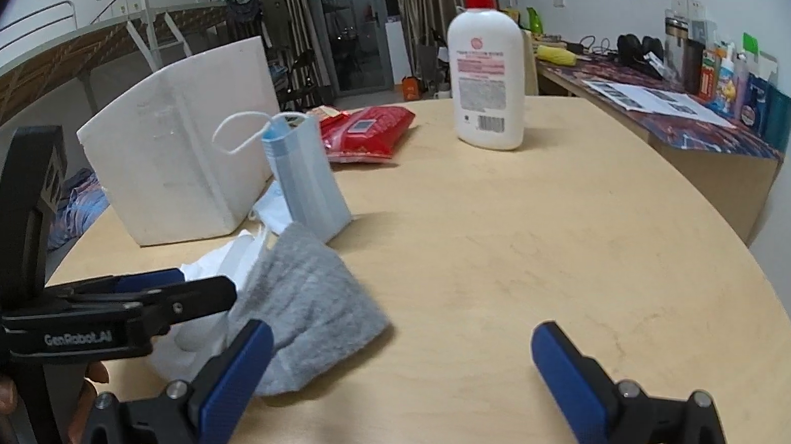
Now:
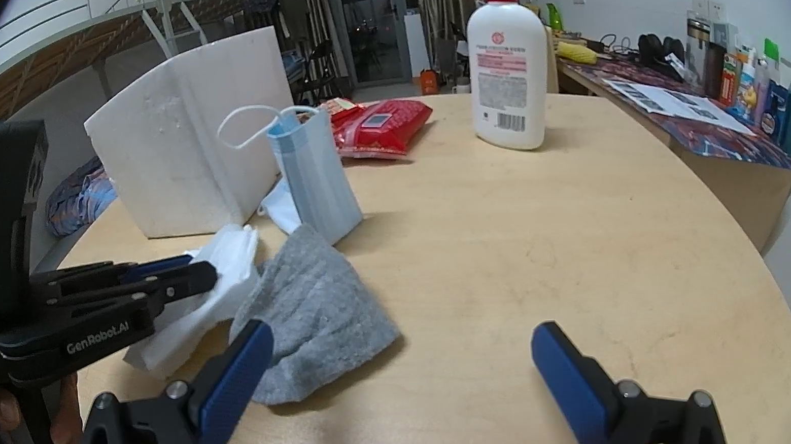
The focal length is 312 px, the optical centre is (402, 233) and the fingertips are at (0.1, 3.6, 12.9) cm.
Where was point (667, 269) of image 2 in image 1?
[650, 258]
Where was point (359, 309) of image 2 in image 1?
[352, 300]
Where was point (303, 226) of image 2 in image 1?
[295, 224]
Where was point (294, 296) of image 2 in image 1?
[287, 291]
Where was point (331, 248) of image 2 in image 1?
[323, 245]
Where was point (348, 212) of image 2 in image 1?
[338, 213]
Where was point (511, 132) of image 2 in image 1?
[492, 133]
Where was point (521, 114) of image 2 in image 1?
[500, 116]
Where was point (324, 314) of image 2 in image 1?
[317, 306]
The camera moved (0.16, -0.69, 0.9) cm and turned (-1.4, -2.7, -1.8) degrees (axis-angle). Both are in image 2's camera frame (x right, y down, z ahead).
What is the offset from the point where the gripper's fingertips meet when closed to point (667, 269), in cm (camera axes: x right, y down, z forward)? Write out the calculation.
Match in image 1: (650, 258)
Lens distortion: too large to triangulate
Depth by eye ≈ 14.9 cm
Right of the camera ≈ 17.6 cm
Down from the camera ≈ 2.4 cm
From the fingertips = (right, down, depth) - fingertips = (17.6, 2.4, 14.9) - (0.1, 3.6, 12.9) = (17.5, -1.2, 2.0) cm
Is that point where the fingertips would close? no
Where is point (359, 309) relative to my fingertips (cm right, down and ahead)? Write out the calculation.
Match in image 1: (352, 300)
Lens distortion: small
Corrected for the turn = (352, 300) rotated by (1.4, 2.7, 1.8) degrees = (365, 290)
Parallax in y = 290 - 309 = -19 px
Pixels from centre = 290 - 233 = 57 px
Depth = (focal length · move down - pixels from centre · move ahead) / parallax = (312 · (-0.69) - 57 · 0.9) / (-19) = (-215.28 - 51.3) / (-19) = -266.58 / (-19) = 14.0 cm
Right of the camera = (x - centre x) · depth / focal length = (359 - 402) · 14.0 / 312 = -1.9 cm
Down from the camera = (y - centre y) · depth / focal length = (309 - 233) · 14.0 / 312 = 3.4 cm
From the fingertips = (right, down, depth) - fingertips = (-1.9, 3.4, 14.0) - (0.1, 3.6, 12.9) = (-2.0, -0.2, 1.1) cm
Is that point where the fingertips would close? maybe
